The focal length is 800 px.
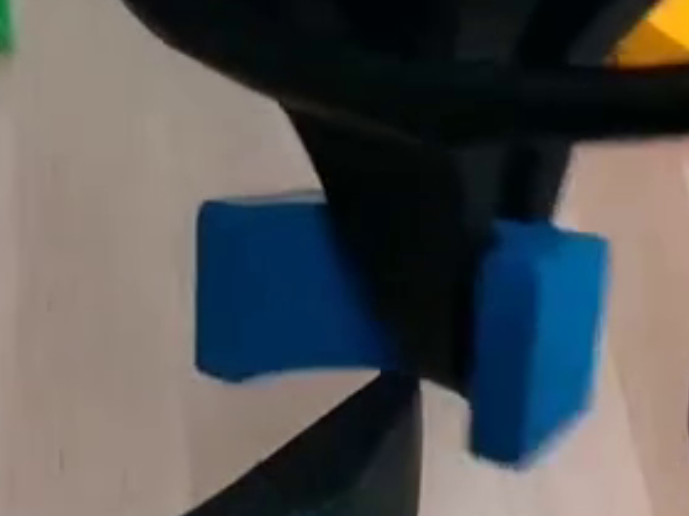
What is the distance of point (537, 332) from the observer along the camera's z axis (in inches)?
4.15

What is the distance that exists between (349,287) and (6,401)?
15.4 cm

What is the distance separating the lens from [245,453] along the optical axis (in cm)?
24.6

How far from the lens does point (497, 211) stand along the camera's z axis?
131 mm

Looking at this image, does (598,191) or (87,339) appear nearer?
(87,339)

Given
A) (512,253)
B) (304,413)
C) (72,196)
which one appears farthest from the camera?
(72,196)

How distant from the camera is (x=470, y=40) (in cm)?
11.1

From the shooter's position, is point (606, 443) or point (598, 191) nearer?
point (606, 443)

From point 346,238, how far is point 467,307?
2.4 centimetres

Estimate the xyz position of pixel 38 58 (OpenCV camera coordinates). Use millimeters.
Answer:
(-103, -69, 299)

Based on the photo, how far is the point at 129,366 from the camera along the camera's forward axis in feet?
0.839

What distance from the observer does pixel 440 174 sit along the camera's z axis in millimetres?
115

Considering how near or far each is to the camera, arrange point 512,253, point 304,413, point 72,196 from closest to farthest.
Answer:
1. point 512,253
2. point 304,413
3. point 72,196

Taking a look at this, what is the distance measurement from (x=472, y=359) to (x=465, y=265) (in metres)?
0.014

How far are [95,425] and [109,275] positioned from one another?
0.157 feet

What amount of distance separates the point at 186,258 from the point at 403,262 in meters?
0.157

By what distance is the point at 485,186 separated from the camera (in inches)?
4.64

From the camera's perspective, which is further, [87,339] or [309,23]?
[87,339]

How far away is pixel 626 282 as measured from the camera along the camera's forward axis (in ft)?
0.913

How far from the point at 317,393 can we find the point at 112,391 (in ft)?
0.197

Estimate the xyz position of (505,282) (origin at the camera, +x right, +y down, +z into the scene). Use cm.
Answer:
(2.2, 0.3, 10.9)

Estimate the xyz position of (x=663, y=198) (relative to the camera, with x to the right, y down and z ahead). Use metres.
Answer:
(0.122, -0.023, 0.294)

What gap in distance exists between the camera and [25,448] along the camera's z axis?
244 millimetres
